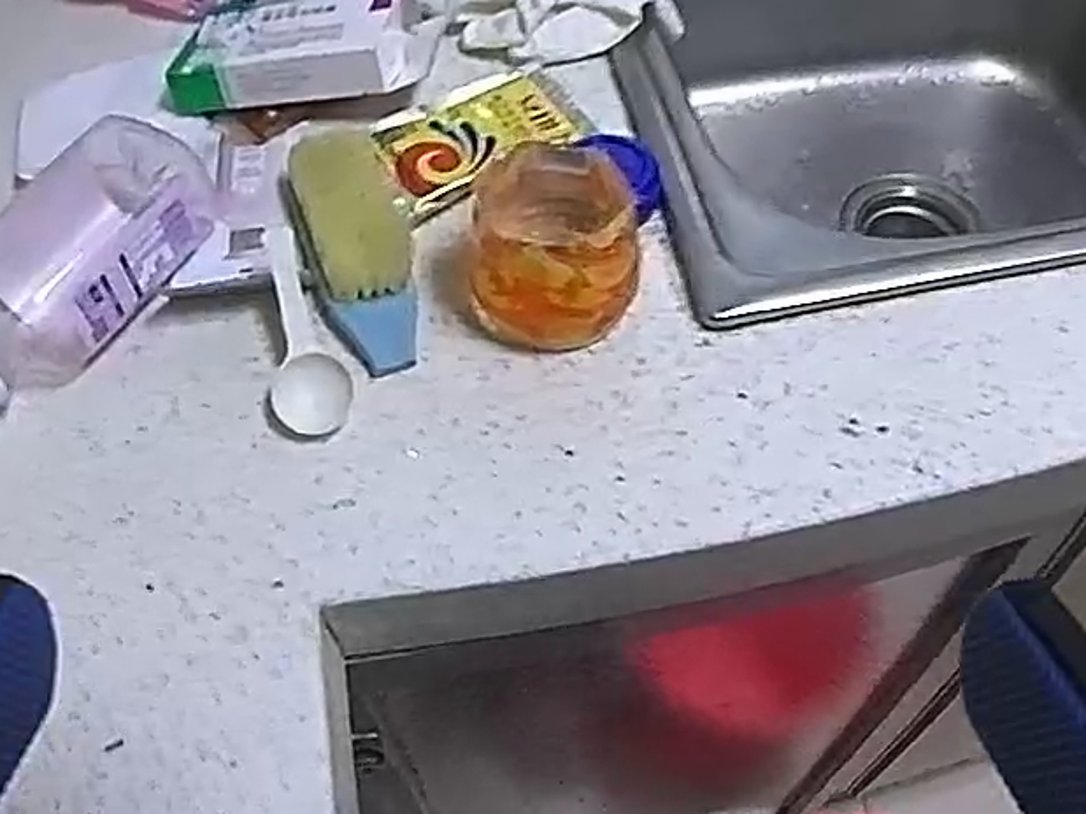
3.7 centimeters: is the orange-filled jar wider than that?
Yes
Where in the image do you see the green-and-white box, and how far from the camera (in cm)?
(288,62), 44.9 centimeters
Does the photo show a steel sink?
Yes
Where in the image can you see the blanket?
I can't find the blanket in this picture.
